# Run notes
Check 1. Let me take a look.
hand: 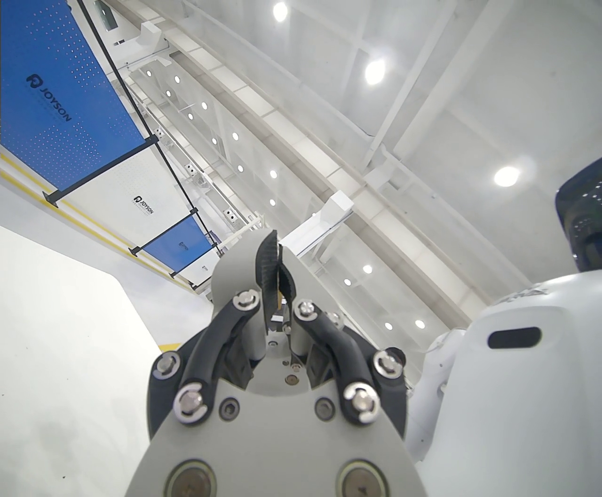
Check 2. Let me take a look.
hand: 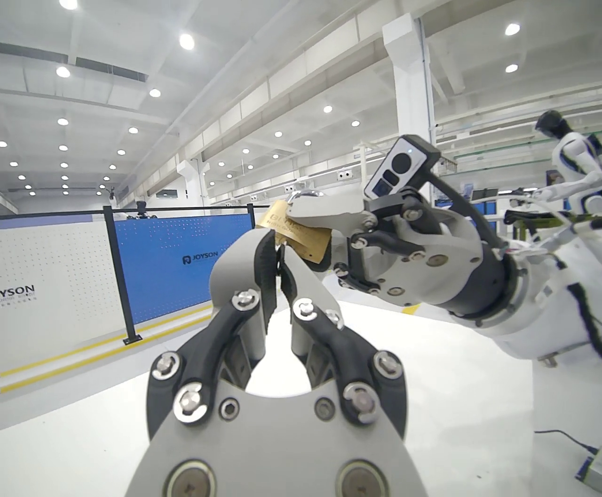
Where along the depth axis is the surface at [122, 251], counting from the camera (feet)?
The camera is separated from the surface at [122, 251] by 6.0 feet.
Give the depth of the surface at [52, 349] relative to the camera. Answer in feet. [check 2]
The surface at [52, 349] sits 5.0 feet from the camera.
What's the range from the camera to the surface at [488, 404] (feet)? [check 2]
The camera is separated from the surface at [488, 404] by 1.0 feet.
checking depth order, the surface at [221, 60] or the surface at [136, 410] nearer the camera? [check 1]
Between the surface at [221, 60] and the surface at [136, 410], the one closer to the camera is the surface at [136, 410].
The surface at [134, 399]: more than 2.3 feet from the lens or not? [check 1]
no
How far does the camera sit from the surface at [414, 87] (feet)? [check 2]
Looking through the camera, the surface at [414, 87] is about 9.1 feet away.
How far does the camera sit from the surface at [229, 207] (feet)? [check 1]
The camera is separated from the surface at [229, 207] by 22.9 feet.
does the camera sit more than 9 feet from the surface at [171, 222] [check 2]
no
